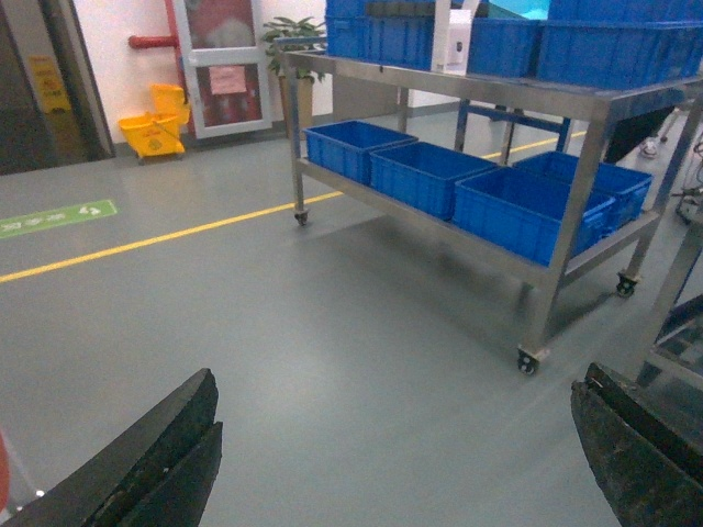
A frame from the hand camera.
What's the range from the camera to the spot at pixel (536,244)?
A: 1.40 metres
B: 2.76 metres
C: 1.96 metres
A: 1.40 metres
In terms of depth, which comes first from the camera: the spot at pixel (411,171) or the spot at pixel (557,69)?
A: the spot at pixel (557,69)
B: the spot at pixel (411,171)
A: the spot at pixel (557,69)
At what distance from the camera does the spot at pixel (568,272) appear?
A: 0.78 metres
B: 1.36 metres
B: 1.36 metres
